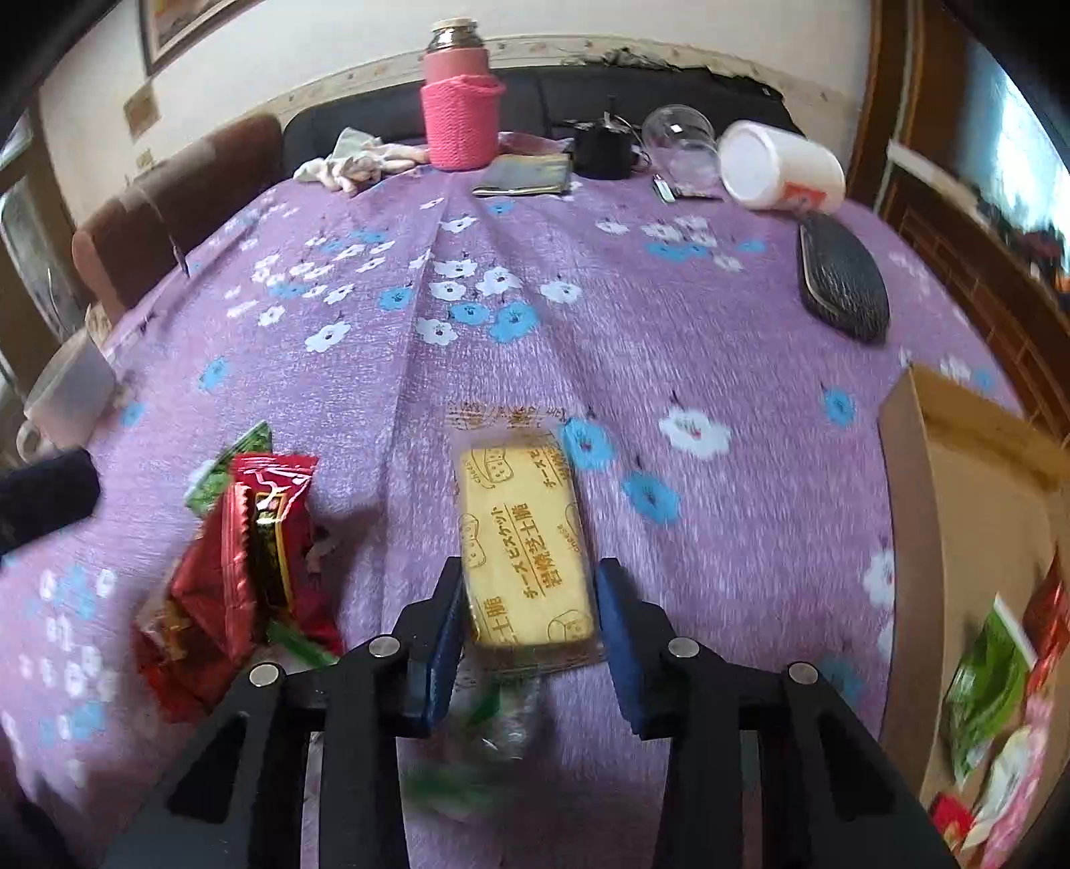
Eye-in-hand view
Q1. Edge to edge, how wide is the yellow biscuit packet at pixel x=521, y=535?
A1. Somewhere near 3.6 cm.

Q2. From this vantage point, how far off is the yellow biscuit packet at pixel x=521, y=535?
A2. Depth: 12.0 cm.

